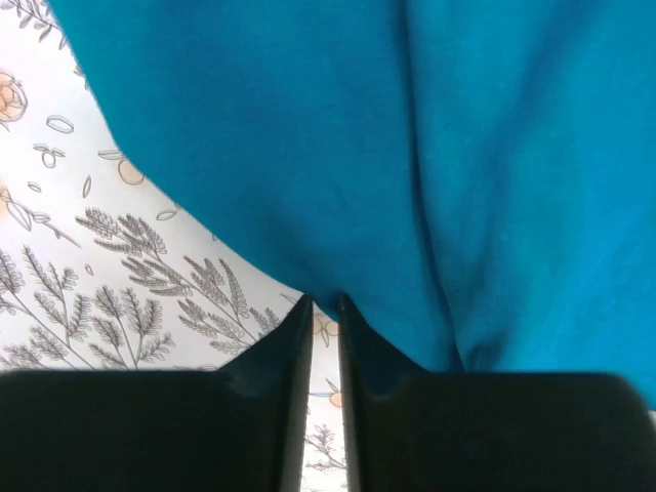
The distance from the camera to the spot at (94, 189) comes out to 14 cm.
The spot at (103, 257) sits 16 cm from the camera.
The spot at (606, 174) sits 13 cm from the camera.
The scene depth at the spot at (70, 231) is 15 cm.
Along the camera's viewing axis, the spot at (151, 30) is 11 cm out.
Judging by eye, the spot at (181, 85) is 12 cm from the camera.
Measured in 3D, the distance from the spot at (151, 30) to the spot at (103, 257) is 9 cm.
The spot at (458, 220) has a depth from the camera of 14 cm.
